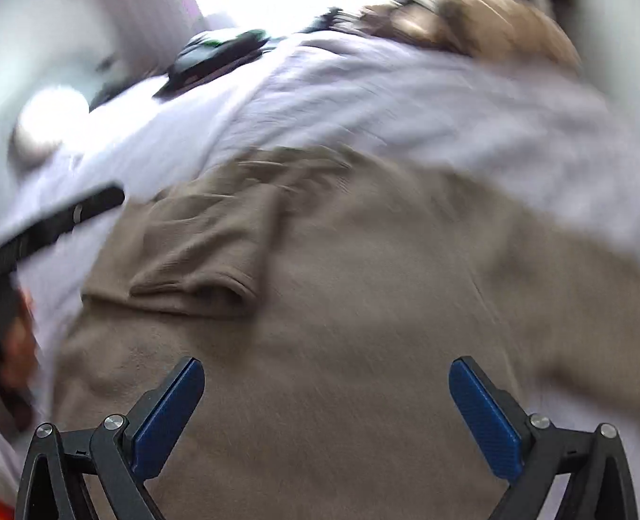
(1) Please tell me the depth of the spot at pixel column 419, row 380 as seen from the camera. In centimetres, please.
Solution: 15.7 centimetres
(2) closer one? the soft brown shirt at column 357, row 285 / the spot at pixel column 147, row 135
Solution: The soft brown shirt at column 357, row 285
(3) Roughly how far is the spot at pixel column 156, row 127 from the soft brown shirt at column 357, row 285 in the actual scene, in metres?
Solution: 0.533 metres
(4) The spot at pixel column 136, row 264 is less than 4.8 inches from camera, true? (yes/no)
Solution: No
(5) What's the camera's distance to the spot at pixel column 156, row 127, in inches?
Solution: 18.8 inches
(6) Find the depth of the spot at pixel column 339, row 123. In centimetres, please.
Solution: 33.1 centimetres
